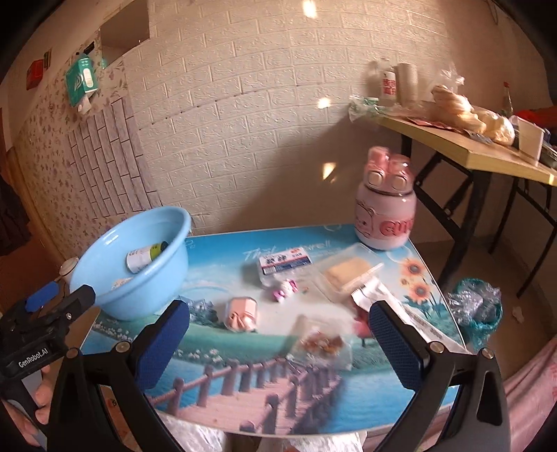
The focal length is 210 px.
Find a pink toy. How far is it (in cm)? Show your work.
Location: (242, 315)
Opposite edges: (224, 313), (257, 314)
Apparent size = sqrt((257 - 224)^2 + (314 - 313)^2) = 33 px
Real size: about 4.0 cm
Depth = focal length * real size / apparent size = 210 * 4.0 / 33 = 25.5 cm
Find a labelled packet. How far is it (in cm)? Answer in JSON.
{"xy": [284, 264], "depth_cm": 30.6}
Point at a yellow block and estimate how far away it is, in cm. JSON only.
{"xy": [345, 273], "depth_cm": 29.3}
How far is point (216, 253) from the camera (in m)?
0.391
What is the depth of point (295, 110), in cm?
65.9
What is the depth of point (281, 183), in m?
0.840
